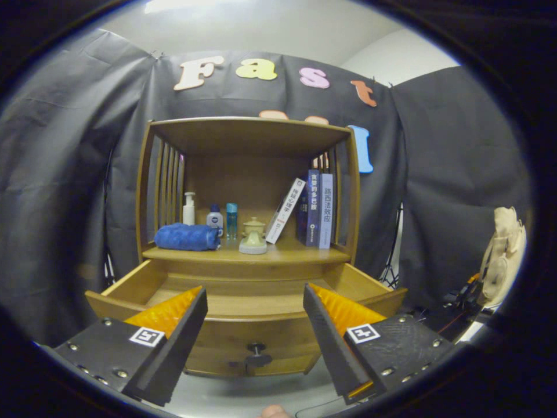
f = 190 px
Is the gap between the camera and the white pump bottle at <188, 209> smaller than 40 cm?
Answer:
no
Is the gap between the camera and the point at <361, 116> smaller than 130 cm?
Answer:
yes
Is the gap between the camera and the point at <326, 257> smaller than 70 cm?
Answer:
yes
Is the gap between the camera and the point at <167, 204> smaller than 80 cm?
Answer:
yes
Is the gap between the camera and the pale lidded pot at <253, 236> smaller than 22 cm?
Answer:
no
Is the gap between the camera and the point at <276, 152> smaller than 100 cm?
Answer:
yes
